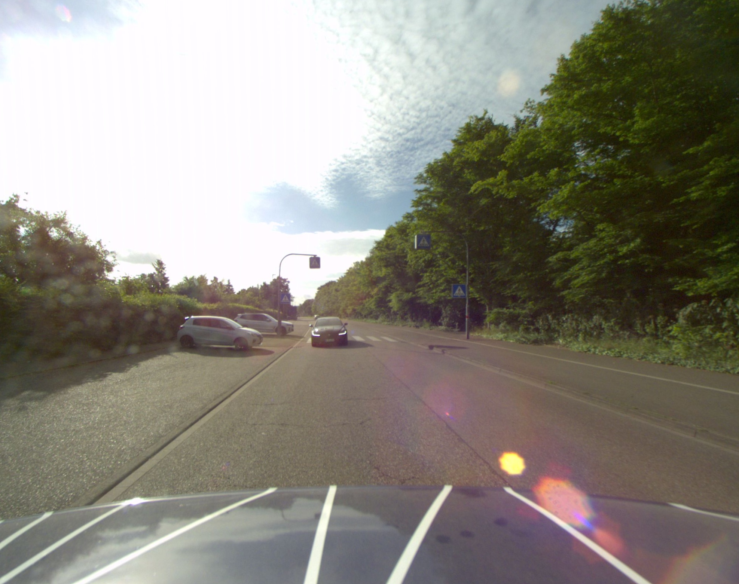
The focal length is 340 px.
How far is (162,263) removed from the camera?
240 ft

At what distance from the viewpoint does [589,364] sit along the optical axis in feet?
36.0

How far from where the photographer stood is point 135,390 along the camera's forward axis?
7006mm

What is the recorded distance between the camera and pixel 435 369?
10447mm

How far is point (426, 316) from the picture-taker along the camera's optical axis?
1430 inches

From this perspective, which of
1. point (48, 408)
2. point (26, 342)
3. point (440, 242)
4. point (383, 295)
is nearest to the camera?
point (48, 408)

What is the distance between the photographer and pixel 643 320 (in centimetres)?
1209

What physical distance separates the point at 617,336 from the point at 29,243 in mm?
23350

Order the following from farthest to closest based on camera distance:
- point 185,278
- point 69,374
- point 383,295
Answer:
point 383,295 > point 185,278 > point 69,374

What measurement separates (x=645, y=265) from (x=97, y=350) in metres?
20.7

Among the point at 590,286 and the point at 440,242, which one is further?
the point at 440,242

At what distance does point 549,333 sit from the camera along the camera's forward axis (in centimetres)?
1748

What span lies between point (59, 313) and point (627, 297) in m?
19.4

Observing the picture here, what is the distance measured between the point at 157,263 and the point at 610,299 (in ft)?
271

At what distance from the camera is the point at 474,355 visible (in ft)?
43.3

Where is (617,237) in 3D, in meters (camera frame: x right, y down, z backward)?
(8.08, -1.76, -12.42)

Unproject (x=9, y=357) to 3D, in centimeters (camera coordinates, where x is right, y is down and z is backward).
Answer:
(-997, 177, -827)

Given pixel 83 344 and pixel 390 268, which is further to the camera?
pixel 390 268

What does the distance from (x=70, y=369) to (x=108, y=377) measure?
1.71 metres

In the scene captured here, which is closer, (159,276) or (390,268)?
(390,268)

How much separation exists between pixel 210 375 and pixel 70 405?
3.72 meters

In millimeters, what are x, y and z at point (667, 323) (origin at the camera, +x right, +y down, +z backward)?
(8770, 993, -11164)

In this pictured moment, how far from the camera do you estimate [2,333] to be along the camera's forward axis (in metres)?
7.92
